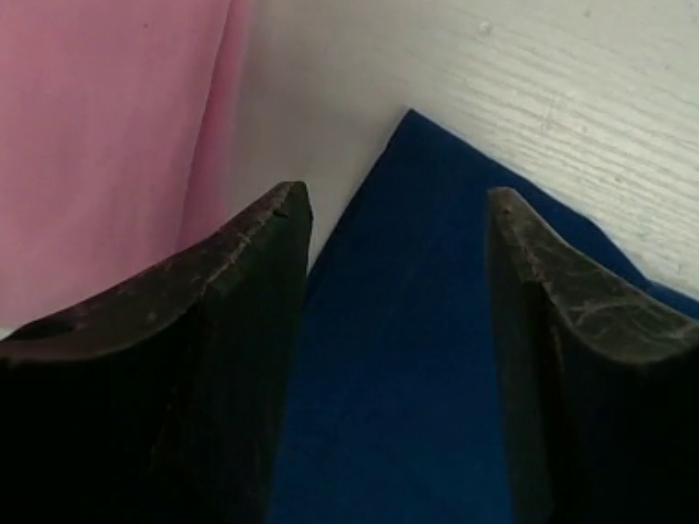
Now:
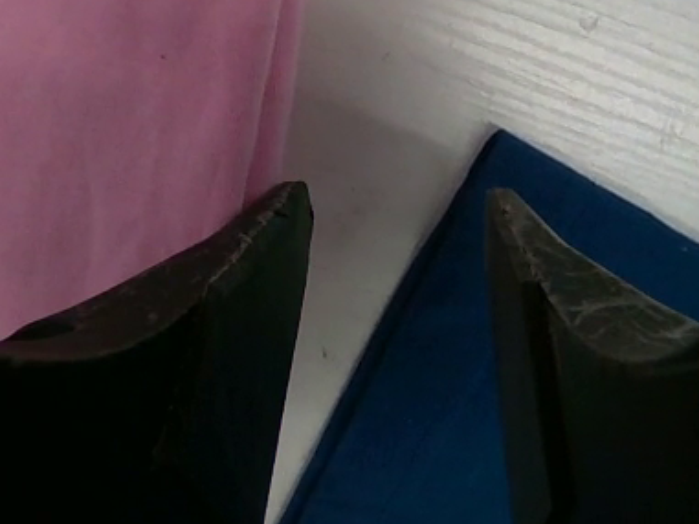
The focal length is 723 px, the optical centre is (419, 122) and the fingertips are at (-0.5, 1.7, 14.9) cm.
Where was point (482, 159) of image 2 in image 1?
[398, 134]
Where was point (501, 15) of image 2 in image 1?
[413, 22]
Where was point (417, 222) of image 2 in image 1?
[344, 184]
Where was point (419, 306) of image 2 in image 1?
[344, 253]
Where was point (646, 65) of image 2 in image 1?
[530, 64]
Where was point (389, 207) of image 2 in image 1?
[320, 171]
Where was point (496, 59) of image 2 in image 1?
[409, 56]
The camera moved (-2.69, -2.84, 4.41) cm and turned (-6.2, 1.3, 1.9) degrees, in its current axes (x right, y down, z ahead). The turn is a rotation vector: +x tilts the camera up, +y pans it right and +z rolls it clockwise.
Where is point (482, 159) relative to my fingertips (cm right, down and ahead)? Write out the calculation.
In image 1: (398, 134)
Lens distortion: small
Without the rotation = (398, 134) rotated by (6.2, -1.3, -1.9) degrees = (381, 57)
Disparity in y = 57 - 159 = -102 px
Pixels from centre = 57 - 122 = -65 px
Depth = (focal length * move down - pixels from centre * move ahead) / disparity = (723 * (-2.84) - (-65) * 4.41) / (-102) = (-2053.32 - (-286.65)) / (-102) = -1766.67 / (-102) = 17.3 cm
Right of the camera = (x - centre x) * depth / focal length = (482 - 419) * 17.3 / 723 = 1.5 cm
Down from the camera = (y - centre y) * depth / focal length = (159 - 122) * 17.3 / 723 = 0.9 cm
From the fingertips = (right, down, depth) - fingertips = (1.5, 0.9, 17.3) - (-0.5, 1.7, 14.9) = (2.0, -0.8, 2.4) cm
Would closing now pinch that exact spot? no
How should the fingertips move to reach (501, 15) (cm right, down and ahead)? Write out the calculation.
In image 1: (413, 22)
Lens distortion: small
Without the rotation = (413, 22) rotated by (6.2, -1.3, -1.9) degrees = (392, -59)
Disparity in x = 392 - 501 = -109 px
Pixels from centre = 392 - 419 = -27 px
Depth = (focal length * move right - pixels from centre * move ahead) / disparity = (723 * (-2.69) - (-27) * 4.41) / (-109) = (-1944.87 - (-119.07)) / (-109) = -1825.8 / (-109) = 16.8 cm
Right of the camera = (x - centre x) * depth / focal length = (501 - 419) * 16.8 / 723 = 1.9 cm
Down from the camera = (y - centre y) * depth / focal length = (15 - 122) * 16.8 / 723 = -2.5 cm
From the fingertips = (right, down, depth) - fingertips = (1.9, -2.5, 16.8) - (-0.5, 1.7, 14.9) = (2.4, -4.2, 1.9) cm
Would closing now pinch that exact spot? no
